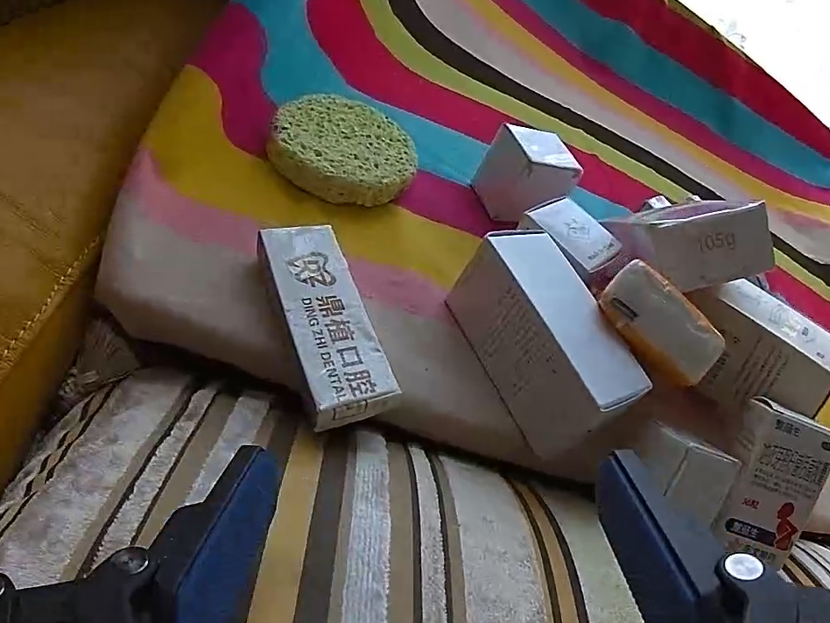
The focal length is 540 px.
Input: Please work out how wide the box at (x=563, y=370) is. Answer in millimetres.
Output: Around 51 millimetres
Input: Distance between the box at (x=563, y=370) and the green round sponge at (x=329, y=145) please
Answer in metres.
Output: Around 0.15 metres
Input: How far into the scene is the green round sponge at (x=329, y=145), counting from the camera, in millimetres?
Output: Around 251 millimetres
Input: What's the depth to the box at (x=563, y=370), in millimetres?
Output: Around 186 millimetres
